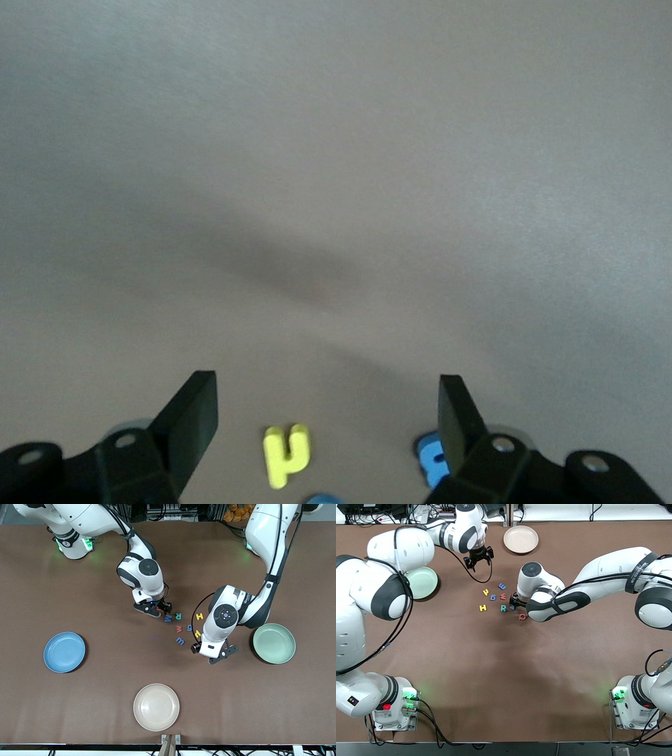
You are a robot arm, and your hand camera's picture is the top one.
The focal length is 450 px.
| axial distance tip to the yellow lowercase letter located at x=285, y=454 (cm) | 8.1 |
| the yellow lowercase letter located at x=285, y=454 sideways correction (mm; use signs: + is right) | -29 |
